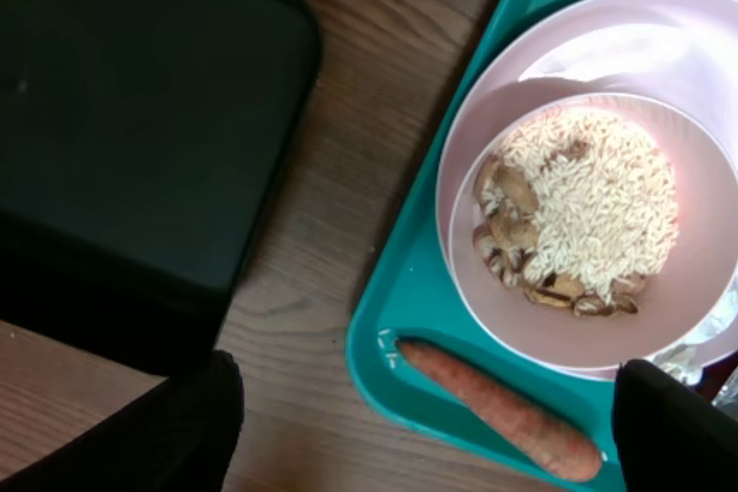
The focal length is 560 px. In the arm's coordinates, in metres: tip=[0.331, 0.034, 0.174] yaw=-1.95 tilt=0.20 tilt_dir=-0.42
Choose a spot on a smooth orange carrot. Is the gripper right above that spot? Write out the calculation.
Smooth orange carrot: at (541, 434)
Going straight down, the gripper lands at: (424, 167)
Offset right in the picture ≈ 0.060 m
Offset up in the picture ≈ -0.137 m
Picture right, in the arm's axes = (cos(yaw), sin(yaw)) = (cos(-1.95), sin(-1.95)) = (-0.370, -0.929)
Picture up, in the arm's axes = (-sin(yaw), cos(yaw)) = (0.929, -0.370)
Move = offset right × picture right + offset up × picture up = 0.060 × (-0.370, -0.929) + (-0.137) × (0.929, -0.370) = (-0.149, -0.005) m
Goal = tip + move = (0.331, 0.034) + (-0.149, -0.005) = (0.182, 0.029) m
Distance to move = √((-0.149)² + (-0.005)²) = 0.149 m
Lined up (within 0.02 m)? 0.149 ≥ 0.02, so no
